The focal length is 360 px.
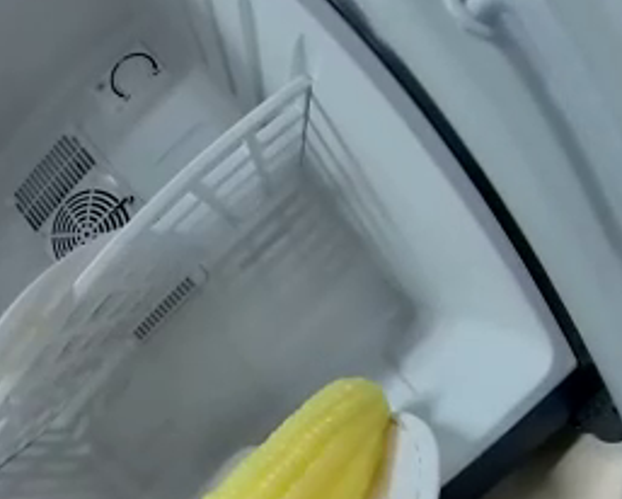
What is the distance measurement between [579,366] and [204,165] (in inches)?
7.61

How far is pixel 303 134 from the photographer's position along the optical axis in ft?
0.77

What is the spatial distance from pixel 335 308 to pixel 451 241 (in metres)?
0.19

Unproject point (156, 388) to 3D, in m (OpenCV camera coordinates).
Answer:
(-0.152, 0.124, 0.326)

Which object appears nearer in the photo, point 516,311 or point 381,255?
point 516,311

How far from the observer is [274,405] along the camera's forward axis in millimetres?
325

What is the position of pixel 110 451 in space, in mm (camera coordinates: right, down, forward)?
(-213, 189, 317)

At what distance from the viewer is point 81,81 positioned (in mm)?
335

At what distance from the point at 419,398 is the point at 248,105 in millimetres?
256

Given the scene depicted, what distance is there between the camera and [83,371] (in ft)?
0.95

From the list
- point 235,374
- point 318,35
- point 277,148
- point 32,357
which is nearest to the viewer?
point 318,35

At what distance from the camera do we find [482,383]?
0.15 metres

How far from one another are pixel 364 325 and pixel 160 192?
218 mm

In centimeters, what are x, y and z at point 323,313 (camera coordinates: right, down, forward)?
(1.0, 5.7, 33.2)

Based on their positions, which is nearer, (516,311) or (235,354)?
(516,311)

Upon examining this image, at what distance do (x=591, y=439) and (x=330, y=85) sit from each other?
0.21 m

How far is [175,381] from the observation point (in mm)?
327

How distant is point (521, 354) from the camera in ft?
0.47

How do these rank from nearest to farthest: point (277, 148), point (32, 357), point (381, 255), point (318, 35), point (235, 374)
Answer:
point (318, 35) → point (32, 357) → point (277, 148) → point (381, 255) → point (235, 374)

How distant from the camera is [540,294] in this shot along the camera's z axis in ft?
0.44

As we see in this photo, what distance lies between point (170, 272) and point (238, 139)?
139 millimetres

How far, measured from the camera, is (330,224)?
334 millimetres

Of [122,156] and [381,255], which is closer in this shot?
[381,255]
